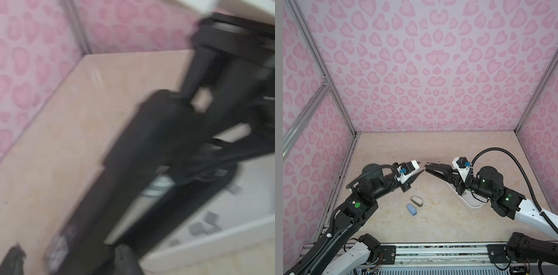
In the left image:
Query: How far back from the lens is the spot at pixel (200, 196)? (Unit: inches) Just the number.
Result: 8.9
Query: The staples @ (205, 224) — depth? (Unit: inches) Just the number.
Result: 18.3
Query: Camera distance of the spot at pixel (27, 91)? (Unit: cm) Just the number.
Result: 77.2
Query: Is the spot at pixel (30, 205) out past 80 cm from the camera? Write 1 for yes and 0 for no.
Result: 0
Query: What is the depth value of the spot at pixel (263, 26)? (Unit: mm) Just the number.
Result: 187
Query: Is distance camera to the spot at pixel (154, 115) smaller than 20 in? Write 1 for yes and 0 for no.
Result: 1
